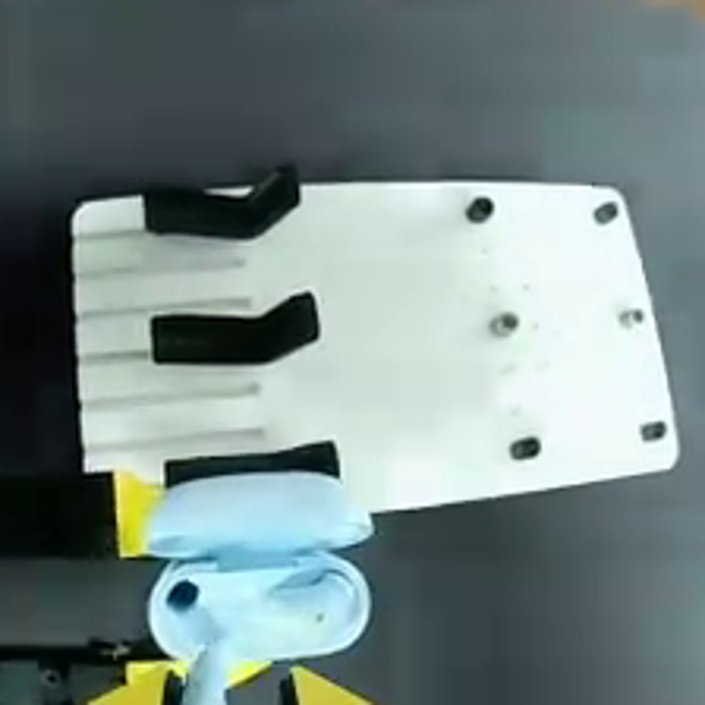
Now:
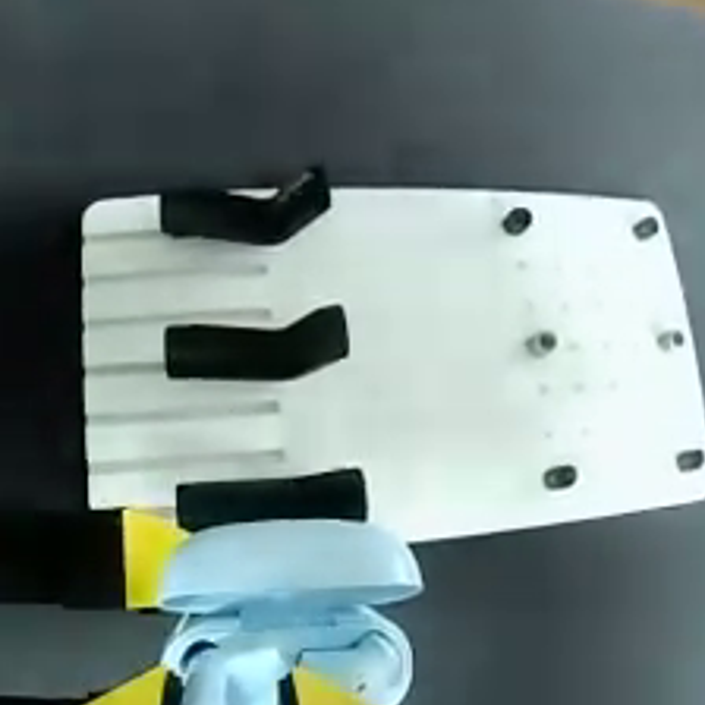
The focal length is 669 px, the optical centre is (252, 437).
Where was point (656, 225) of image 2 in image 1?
[616, 209]
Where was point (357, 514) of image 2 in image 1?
[323, 473]
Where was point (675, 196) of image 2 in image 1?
[638, 182]
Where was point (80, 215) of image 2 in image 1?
[69, 216]
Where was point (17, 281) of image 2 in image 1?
[12, 279]
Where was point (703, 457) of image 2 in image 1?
[666, 429]
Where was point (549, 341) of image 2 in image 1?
[511, 322]
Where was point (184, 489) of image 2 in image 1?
[172, 465]
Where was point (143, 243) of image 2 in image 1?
[129, 241]
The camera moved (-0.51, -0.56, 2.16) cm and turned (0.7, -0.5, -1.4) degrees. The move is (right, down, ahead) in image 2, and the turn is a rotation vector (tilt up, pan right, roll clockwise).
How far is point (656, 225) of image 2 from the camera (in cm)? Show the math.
Same point in image 1: (616, 209)
Lens distortion: too large to triangulate
Depth ≈ 28.6 cm
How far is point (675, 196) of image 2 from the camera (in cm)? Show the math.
Same point in image 1: (638, 182)
Lens distortion: too large to triangulate
Depth ≈ 30.8 cm
